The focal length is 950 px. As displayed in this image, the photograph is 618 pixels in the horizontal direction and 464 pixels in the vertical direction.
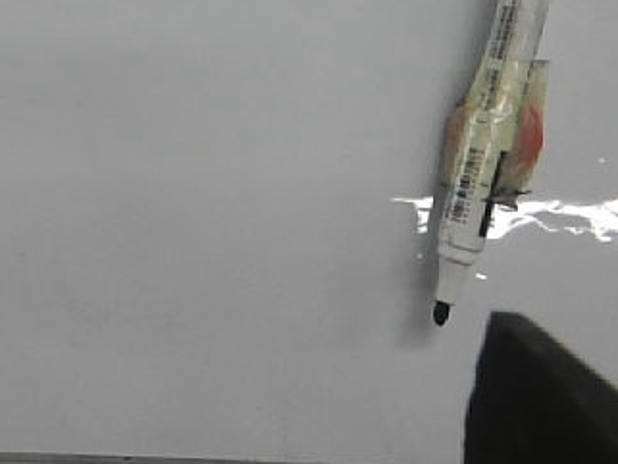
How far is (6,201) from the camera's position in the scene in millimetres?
334

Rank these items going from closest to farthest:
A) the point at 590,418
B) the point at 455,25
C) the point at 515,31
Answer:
the point at 590,418, the point at 515,31, the point at 455,25

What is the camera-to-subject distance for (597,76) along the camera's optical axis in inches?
12.84

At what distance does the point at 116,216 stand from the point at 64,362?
5.4 cm

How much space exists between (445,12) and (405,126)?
0.041m

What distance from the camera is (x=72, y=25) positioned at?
1.077 ft

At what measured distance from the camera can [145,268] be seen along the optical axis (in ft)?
1.098

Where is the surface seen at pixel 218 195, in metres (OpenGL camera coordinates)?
(-0.032, 0.013, -0.332)

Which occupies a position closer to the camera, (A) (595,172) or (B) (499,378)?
(B) (499,378)

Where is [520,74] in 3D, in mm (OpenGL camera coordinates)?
(66, 50, -303)

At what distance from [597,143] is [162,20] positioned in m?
0.154

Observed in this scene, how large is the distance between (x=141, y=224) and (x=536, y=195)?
135 mm

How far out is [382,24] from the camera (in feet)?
1.072

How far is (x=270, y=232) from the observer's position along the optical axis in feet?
1.092

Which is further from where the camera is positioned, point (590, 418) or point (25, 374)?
point (25, 374)

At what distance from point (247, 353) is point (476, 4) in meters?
0.143

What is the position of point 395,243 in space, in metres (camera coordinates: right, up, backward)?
(0.029, -0.004, -0.333)

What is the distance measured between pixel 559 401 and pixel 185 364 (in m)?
0.250

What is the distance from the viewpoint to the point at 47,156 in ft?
1.090

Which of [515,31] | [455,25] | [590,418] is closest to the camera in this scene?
[590,418]

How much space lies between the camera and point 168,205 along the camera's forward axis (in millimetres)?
333

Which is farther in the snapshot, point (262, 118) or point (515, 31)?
point (262, 118)

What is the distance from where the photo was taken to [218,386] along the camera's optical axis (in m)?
0.337
